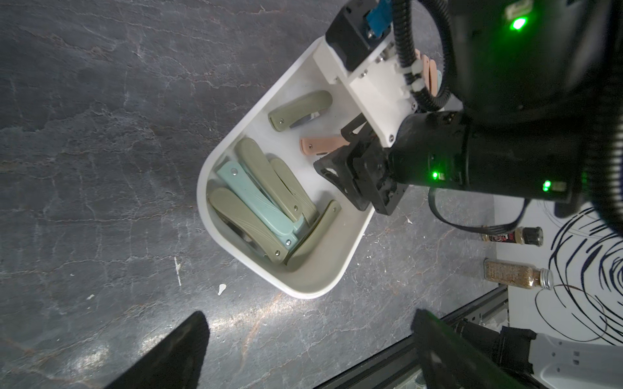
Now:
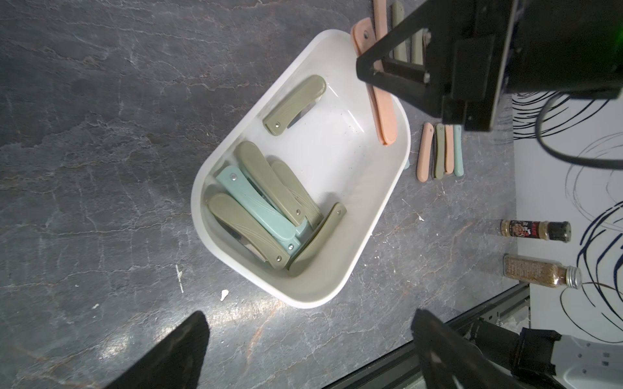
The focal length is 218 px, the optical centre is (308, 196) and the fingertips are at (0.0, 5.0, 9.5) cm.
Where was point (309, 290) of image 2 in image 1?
[307, 283]
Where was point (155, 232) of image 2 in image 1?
[155, 223]
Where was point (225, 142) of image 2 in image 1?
[228, 138]
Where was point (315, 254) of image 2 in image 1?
[312, 249]
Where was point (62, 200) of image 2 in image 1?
[61, 187]
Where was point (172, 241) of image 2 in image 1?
[172, 232]
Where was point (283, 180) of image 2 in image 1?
[281, 177]
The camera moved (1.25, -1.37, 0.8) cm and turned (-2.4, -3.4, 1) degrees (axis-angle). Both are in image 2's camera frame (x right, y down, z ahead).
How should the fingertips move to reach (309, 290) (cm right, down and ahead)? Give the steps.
Match in image 1: (307, 283)
Lens distortion: small
Corrected for the turn = (307, 283) rotated by (2.4, 3.4, -1) degrees = (321, 273)
Parallax in y = 273 − 290 = -17 px
Pixels from centre = 273 − 196 = 77 px
Depth = (focal length × move down − pixels from centre × move ahead) ÷ parallax = (218 × (-1.37) − 77 × 0.8) ÷ (-17) = (-298.66 − 61.6) ÷ (-17) = -360.26 ÷ (-17) = 21.2 cm
Right of the camera ≈ 0.1 cm
Down from the camera ≈ 8.6 cm
From the fingertips = (right, down, depth) − fingertips = (0.1, 8.6, 21.2) − (0.0, 5.0, 9.5) = (0.1, 3.6, 11.7) cm
Between the fingers? no
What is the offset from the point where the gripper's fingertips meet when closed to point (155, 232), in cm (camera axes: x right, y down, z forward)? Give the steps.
Match in image 1: (155, 223)
Lens distortion: small
Corrected for the turn = (155, 223) rotated by (2.4, 3.4, -1) degrees = (175, 215)
Parallax in x = 175 − 155 = 20 px
Pixels from centre = 175 − 308 = -133 px
Depth = (focal length × move right − pixels from centre × move ahead) ÷ parallax = (218 × 1.25 − (-133) × 0.8) ÷ 20 = (272.5 − (-106.4)) ÷ 20 = 378.9 ÷ 20 = 18.9 cm
Right of the camera ≈ -13.3 cm
Down from the camera ≈ 2.9 cm
From the fingertips = (right, down, depth) − fingertips = (-13.3, 2.9, 18.9) − (0.0, 5.0, 9.5) = (-13.3, -2.1, 9.4) cm
Between the fingers? no
